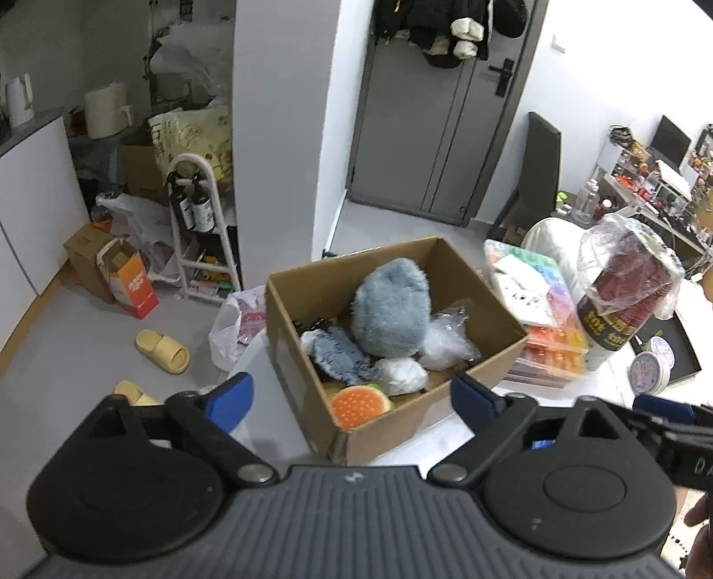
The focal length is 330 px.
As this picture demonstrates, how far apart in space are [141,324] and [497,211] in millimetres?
1947

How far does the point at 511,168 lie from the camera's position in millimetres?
1604

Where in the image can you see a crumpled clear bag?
(448, 338)

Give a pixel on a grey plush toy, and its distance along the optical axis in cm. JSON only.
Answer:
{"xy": [391, 307], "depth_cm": 30.1}

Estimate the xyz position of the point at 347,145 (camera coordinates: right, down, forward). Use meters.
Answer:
(-0.024, -0.736, 1.484)

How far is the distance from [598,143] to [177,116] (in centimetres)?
201.4

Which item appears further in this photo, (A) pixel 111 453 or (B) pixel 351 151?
(B) pixel 351 151

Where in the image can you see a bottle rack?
(201, 232)

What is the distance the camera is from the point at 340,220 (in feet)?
5.77

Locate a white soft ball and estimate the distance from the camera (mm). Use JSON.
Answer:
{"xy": [401, 375], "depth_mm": 309}

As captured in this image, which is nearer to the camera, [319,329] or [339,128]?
[319,329]

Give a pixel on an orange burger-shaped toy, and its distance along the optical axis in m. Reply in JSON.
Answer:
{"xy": [358, 405], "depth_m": 0.272}

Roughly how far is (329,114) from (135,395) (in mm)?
1035

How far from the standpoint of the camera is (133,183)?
1248 mm

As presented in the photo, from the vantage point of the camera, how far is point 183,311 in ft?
3.91

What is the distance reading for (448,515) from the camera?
1.84 inches

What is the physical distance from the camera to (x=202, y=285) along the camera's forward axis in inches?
47.95

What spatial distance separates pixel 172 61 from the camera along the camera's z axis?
743mm

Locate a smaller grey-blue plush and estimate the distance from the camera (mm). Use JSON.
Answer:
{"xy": [339, 354], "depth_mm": 315}

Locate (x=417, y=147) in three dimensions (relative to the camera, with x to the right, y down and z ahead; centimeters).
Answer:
(34.7, -80.7, 163.3)

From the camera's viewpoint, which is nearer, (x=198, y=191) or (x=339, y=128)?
(x=198, y=191)

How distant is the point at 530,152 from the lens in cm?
137.9

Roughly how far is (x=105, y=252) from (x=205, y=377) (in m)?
0.60
